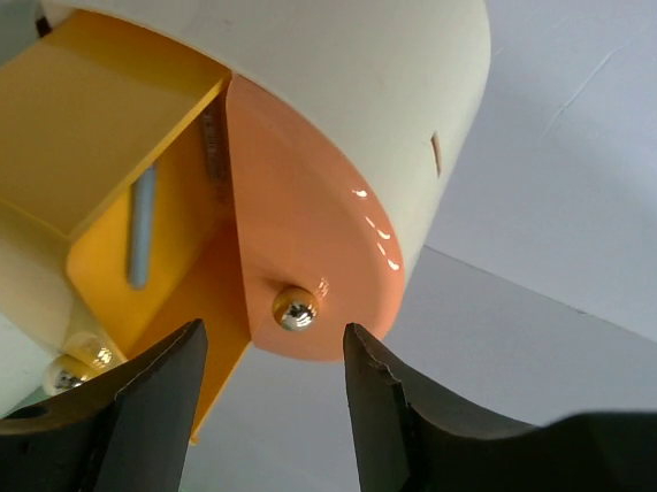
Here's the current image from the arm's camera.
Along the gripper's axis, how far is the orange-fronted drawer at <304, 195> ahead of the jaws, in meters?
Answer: 0.058
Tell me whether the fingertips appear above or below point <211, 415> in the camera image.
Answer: above
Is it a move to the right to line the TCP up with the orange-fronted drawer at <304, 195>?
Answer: yes
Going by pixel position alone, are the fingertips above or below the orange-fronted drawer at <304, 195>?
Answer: below
